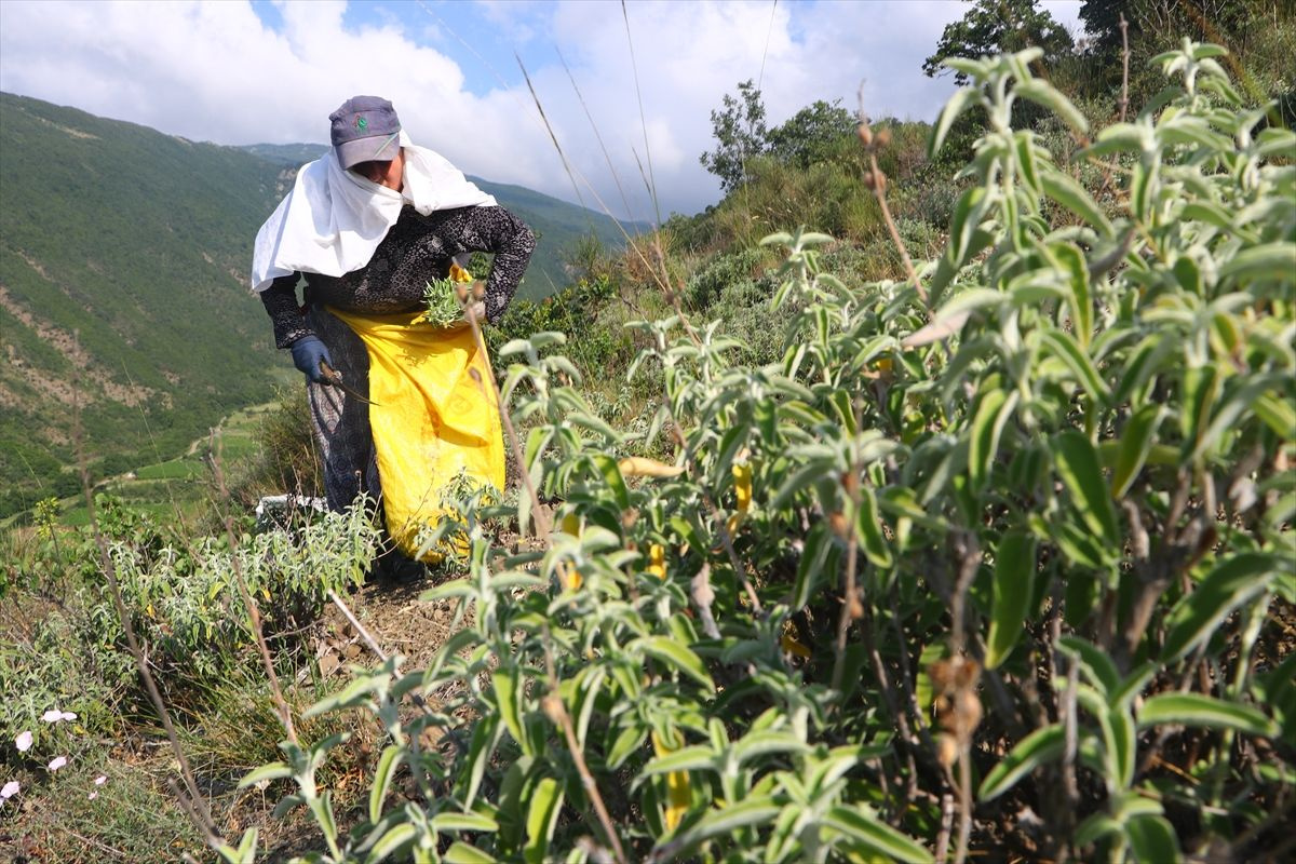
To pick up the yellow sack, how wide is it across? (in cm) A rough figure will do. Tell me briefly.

Around 42 cm across.

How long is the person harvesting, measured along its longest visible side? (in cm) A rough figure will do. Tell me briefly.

About 150 cm.

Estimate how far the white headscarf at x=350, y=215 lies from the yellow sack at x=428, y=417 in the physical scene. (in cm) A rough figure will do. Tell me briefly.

They're about 69 cm apart.

